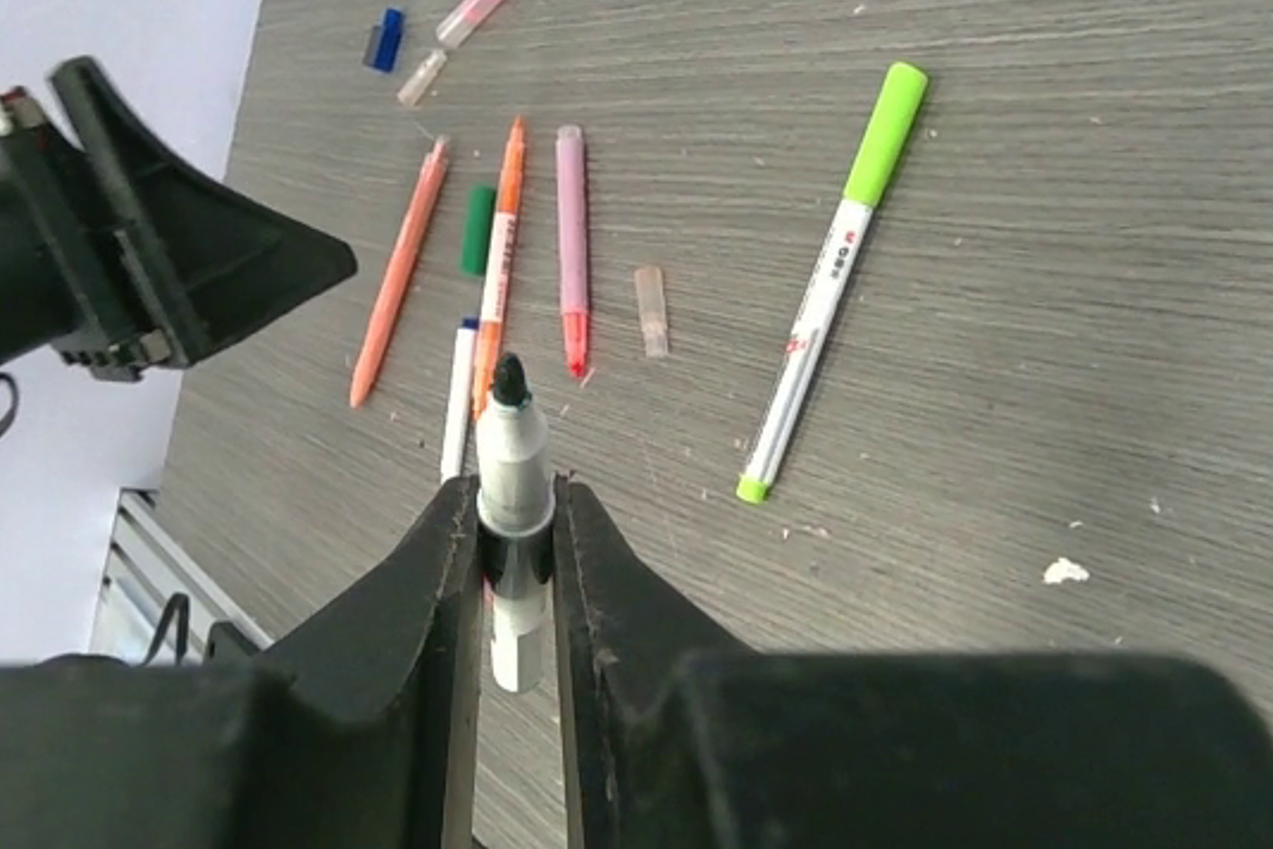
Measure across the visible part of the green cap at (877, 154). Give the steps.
True size ≈ 4.1 cm
Edges: (859, 201), (912, 68)
Size in the image = sqrt((912 - 859)^2 + (201 - 68)^2) = 143 px
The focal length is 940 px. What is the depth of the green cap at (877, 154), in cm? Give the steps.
Depth = focal length * true size / size in the image = 940 * 4.1 / 143 = 27.0 cm
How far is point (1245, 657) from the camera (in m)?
0.21
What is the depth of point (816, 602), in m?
0.29
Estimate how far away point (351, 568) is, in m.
0.48
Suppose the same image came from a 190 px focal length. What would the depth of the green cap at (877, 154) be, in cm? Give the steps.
Depth = focal length * true size / size in the image = 190 * 4.1 / 143 = 5.4 cm
